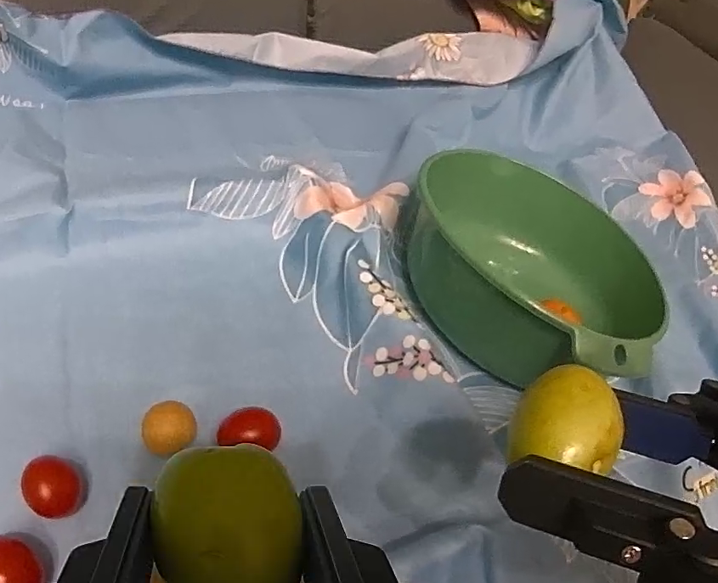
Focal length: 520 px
Please estimate how far point 620,142 lies from point 562,446. (in millimeters) Use a full sentence. Answer: distance from point 620,142 to point 562,446 is roughly 761 millimeters
Which sits in front relative to the camera, point 79,394 or point 562,446? Use a full sentence. Answer: Depth-wise, of point 79,394 and point 562,446, the nearer is point 562,446.
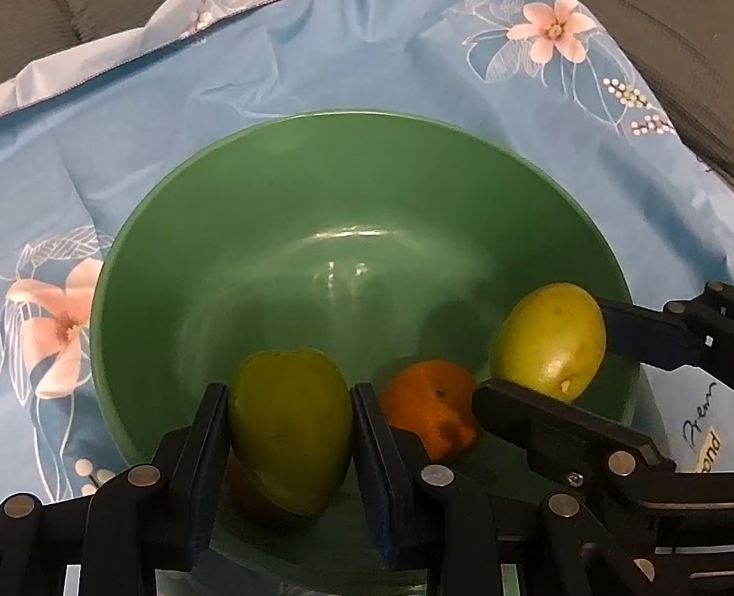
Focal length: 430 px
Please estimate how far point 40,444 lies from point 430,441. (in millimeters) Use a full sentence. Answer: distance from point 40,444 to point 430,441 is roughly 191 millimeters
Which sits in front relative to the camera, point 367,324 or point 430,441? Use a full sentence. Answer: Depth-wise, of point 367,324 and point 430,441, the nearer is point 430,441.
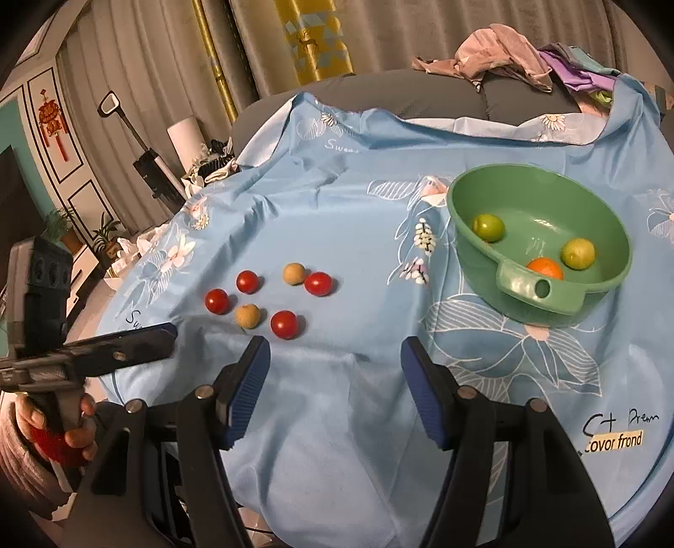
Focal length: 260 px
Please estimate how far point 334,359 lies from point 375,477. (in millimeters) Use a full sentence. Answer: distance from point 334,359 to point 375,477 is roughly 90 millimeters
Which sits in front relative to the camera, point 162,112 or point 326,432? Use a full sentence. Answer: Depth-wise, of point 162,112 and point 326,432, the nearer is point 326,432.
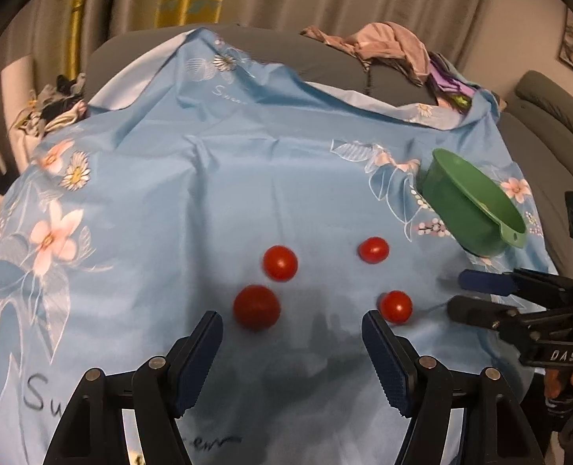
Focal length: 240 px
Please estimate how far point 98,239 lies from point 429,113. (in millimeters) Use a full sentence. Answer: distance from point 98,239 to point 429,113 is roughly 798 millimeters
Which sits in front relative to the camera, point 429,113 or point 98,239? Use a full sentence. Answer: Depth-wise, of point 429,113 and point 98,239, the nearer is point 98,239.
